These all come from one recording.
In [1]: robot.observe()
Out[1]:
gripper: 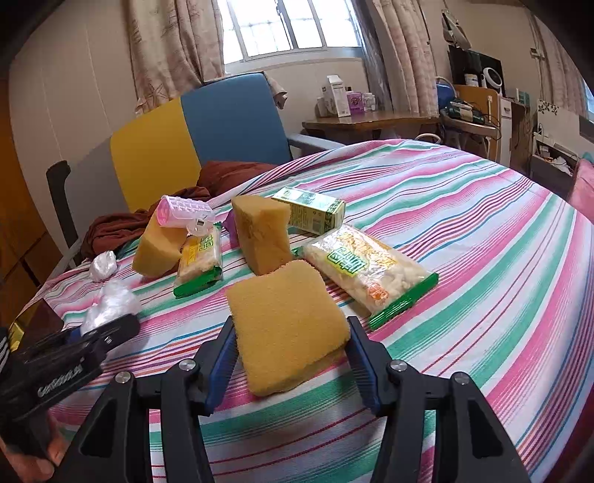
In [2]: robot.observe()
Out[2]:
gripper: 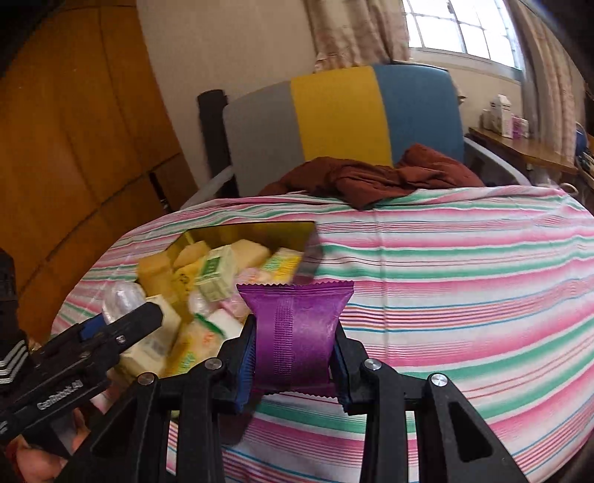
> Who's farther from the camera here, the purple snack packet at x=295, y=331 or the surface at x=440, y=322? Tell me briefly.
The farther one is the surface at x=440, y=322.
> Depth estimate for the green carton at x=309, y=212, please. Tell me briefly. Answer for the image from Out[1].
Roughly 0.218 m.
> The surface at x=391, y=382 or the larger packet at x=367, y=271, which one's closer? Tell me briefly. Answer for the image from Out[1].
The surface at x=391, y=382 is closest.
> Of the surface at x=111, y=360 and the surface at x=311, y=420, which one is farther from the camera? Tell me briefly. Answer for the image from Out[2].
That's the surface at x=311, y=420.
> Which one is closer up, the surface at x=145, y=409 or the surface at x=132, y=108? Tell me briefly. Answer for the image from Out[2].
That would be the surface at x=145, y=409.
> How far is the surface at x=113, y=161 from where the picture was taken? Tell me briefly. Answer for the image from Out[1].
0.696 m, roughly.
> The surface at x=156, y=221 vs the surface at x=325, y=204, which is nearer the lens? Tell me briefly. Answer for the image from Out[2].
The surface at x=325, y=204 is nearer the lens.
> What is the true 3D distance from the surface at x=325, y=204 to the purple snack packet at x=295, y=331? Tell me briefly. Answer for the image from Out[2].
About 0.384 m apart.
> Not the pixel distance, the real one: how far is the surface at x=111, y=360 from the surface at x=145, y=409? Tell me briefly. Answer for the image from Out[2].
About 0.073 m.
